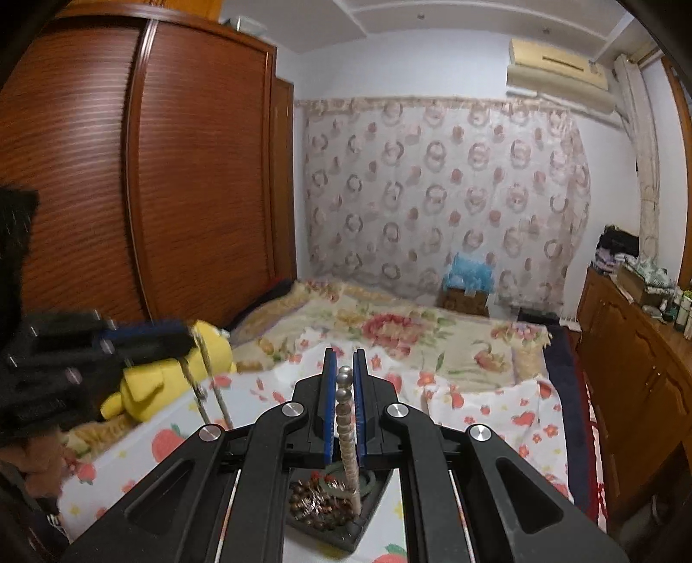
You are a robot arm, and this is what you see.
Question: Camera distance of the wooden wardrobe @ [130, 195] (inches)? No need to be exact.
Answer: 24in or so.

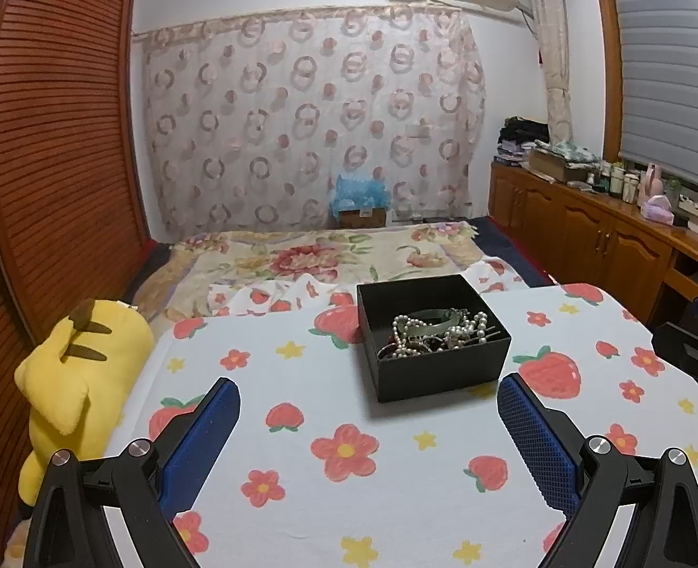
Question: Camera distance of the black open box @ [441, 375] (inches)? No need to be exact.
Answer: 11in or so.

